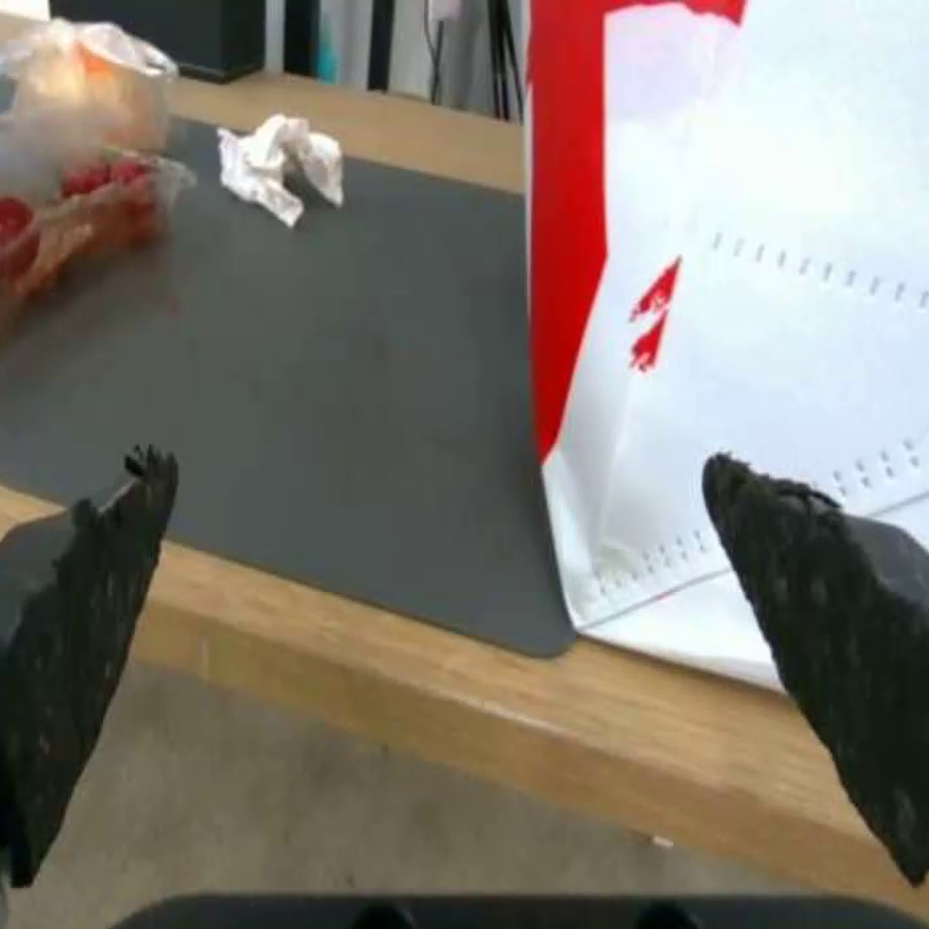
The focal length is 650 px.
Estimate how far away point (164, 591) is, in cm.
20.8
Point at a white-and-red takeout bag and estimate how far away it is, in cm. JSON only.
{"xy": [779, 183], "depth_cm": 15.1}
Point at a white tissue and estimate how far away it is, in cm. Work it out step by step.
Location: (258, 156)
Opposite edges: (220, 173), (342, 167)
Apparent span = √((342 - 220)² + (173 - 167)²) = 122 px
True span ≈ 8.1 cm
Distance from the camera = focal length · true span / apparent span = 650 · 8.1 / 122 = 43.2 cm
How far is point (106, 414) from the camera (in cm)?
26.0
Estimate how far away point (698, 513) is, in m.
0.184
